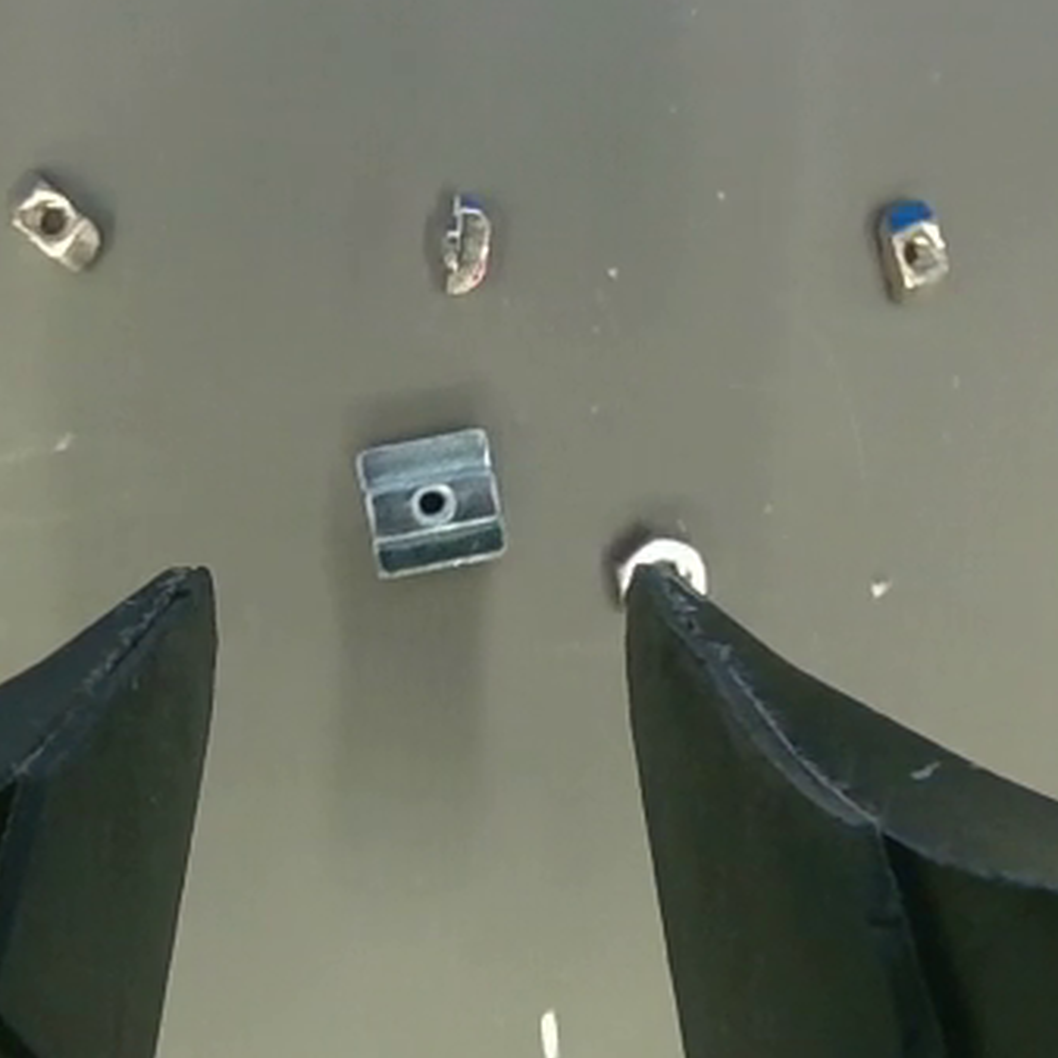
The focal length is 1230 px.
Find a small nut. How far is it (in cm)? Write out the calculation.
Pixel: (54, 220)
Edge pixels: (22, 195), (92, 258)
Span in pixels = √((92 − 22)² + (258 − 195)²) = 94 px
Real span ≈ 1.3 cm
Depth = focal length × real span / span in pixels = 1230 × 1.3 / 94 = 17.0 cm
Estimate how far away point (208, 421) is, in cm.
18.5
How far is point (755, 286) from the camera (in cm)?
18.9
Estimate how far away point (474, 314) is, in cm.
18.6
